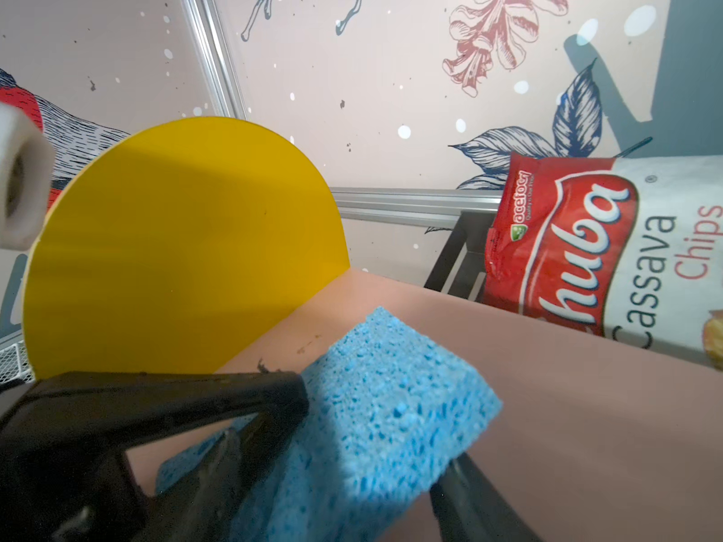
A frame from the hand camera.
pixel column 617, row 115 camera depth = 28 cm
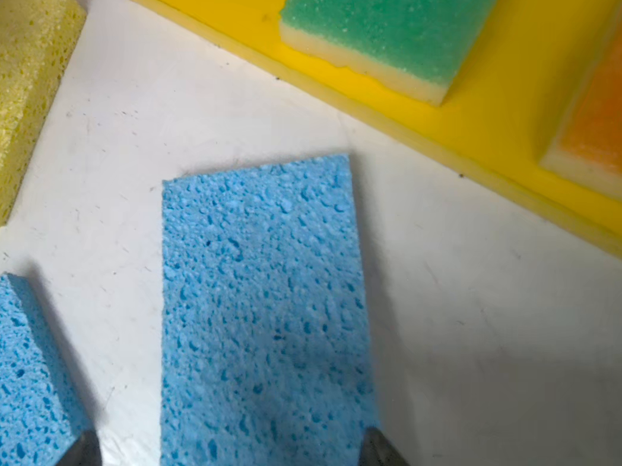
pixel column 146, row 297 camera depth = 16 cm
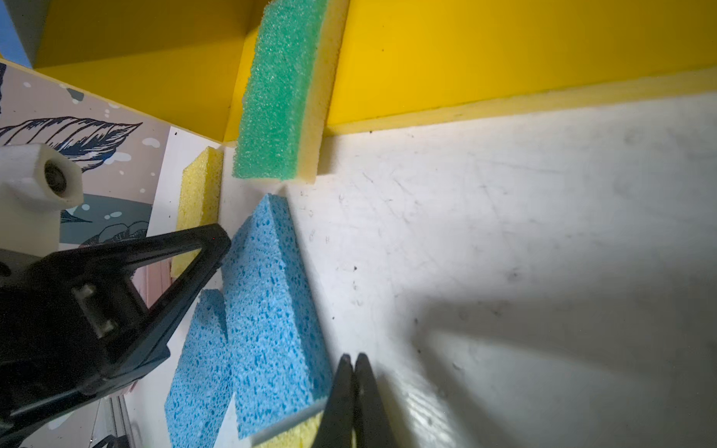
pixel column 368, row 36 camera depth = 13 cm
